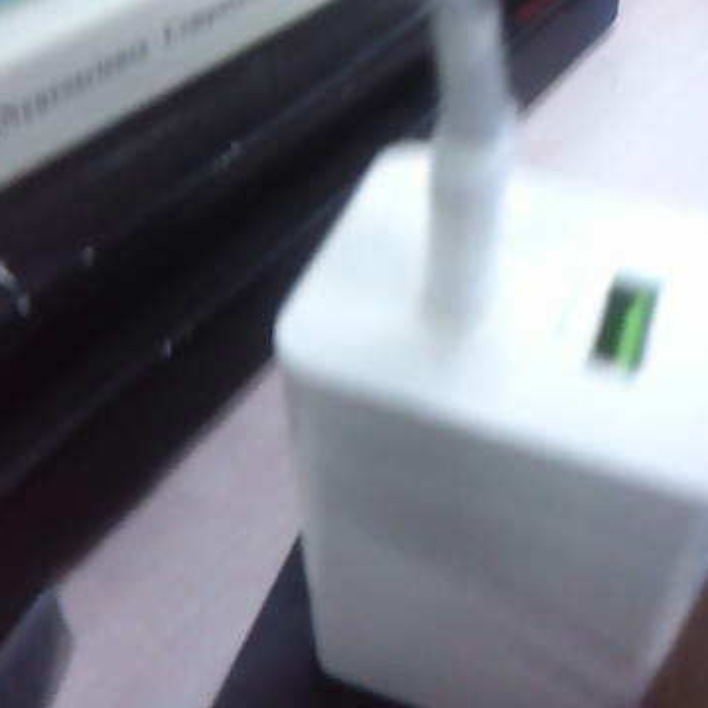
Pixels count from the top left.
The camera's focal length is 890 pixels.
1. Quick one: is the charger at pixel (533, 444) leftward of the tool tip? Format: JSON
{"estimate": false}
